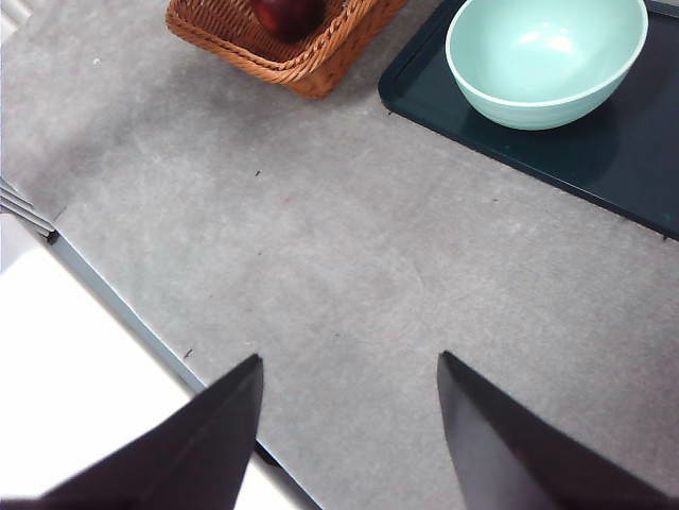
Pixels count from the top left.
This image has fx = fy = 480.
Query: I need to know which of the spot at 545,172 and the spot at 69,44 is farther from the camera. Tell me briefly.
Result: The spot at 69,44, it's more distant.
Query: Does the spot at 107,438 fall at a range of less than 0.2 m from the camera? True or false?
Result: False
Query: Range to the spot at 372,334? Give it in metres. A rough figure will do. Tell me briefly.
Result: Looks like 0.32 m.
